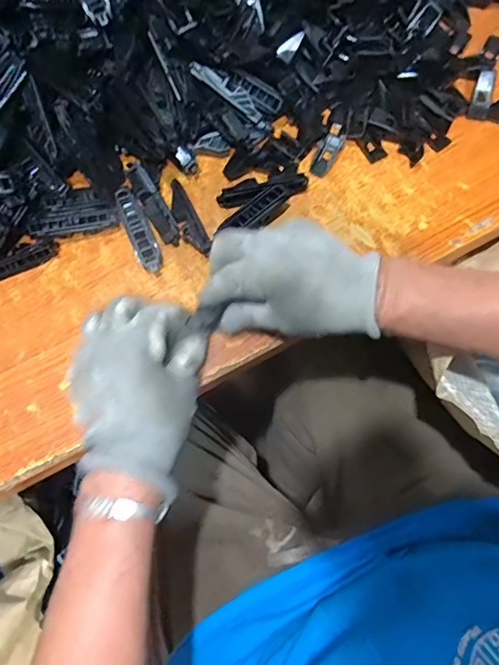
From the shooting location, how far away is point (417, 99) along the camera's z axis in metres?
0.425

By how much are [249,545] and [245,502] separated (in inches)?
1.97

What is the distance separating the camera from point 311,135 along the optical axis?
42.6 cm

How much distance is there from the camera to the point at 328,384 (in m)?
0.497

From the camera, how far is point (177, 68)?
394 mm

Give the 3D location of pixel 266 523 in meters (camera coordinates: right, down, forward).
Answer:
(0.017, 0.189, 0.455)

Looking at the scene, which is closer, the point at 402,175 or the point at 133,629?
the point at 133,629

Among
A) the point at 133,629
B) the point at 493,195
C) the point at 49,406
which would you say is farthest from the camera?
the point at 493,195

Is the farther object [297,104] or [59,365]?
[297,104]

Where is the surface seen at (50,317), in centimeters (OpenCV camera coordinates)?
(-17.1, -1.3, 39.3)

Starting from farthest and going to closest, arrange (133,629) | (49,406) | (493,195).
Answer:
(493,195) → (49,406) → (133,629)

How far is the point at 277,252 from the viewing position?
310 millimetres

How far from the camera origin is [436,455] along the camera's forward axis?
0.441 meters

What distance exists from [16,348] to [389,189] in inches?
13.99

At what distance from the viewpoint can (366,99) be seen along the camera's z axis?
43.3 centimetres

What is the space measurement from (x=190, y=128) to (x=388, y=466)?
1.239ft

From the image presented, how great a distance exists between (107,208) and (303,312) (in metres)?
0.209

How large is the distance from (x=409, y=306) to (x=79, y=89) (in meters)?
0.313

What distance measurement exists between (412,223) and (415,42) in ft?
0.565

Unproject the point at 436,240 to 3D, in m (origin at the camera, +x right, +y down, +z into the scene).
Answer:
(0.163, -0.080, 0.401)

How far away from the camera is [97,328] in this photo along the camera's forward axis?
0.330m

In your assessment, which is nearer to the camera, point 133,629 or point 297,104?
point 133,629

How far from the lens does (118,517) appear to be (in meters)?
0.280
